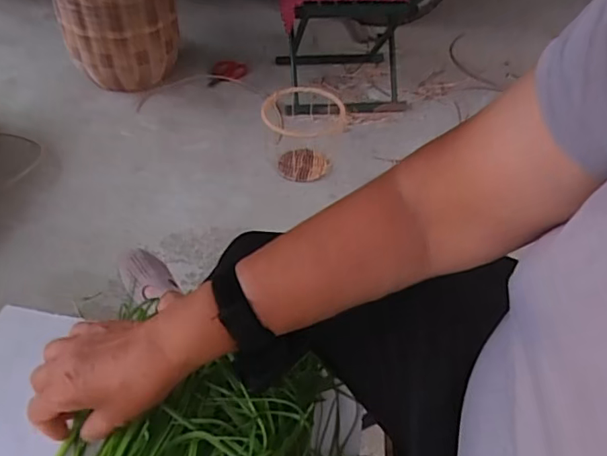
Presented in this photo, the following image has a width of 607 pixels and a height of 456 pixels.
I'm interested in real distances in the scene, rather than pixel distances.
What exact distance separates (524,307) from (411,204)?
9.7 cm

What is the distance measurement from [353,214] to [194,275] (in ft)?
2.673

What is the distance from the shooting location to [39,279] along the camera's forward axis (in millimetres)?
1065

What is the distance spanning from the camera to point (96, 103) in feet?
5.146

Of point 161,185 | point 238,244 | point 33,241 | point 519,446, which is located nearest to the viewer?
point 519,446

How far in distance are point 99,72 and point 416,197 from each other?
1.393 metres

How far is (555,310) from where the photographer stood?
268 millimetres

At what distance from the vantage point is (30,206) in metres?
1.165

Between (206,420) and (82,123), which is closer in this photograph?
(206,420)

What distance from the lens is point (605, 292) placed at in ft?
0.792

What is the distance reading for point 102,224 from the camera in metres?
1.162

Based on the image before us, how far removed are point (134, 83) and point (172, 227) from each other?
1.935 feet

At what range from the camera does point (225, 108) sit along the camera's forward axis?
1590 millimetres

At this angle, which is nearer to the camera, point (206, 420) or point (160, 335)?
point (160, 335)

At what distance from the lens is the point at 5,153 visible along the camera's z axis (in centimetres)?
137.1

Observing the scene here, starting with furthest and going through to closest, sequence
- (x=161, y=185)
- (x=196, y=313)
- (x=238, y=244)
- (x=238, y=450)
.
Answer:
(x=161, y=185)
(x=238, y=244)
(x=238, y=450)
(x=196, y=313)

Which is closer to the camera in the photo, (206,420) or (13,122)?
(206,420)

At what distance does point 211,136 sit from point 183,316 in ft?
3.735

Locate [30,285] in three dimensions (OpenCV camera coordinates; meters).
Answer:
(-0.547, 0.115, 1.057)

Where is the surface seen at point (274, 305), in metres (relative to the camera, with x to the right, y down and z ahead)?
(-0.020, 0.054, 0.374)

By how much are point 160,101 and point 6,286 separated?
2.459 feet

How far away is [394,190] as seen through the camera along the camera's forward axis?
1.183ft

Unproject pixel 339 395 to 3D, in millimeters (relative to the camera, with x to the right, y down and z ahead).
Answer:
(32, 151, 481)
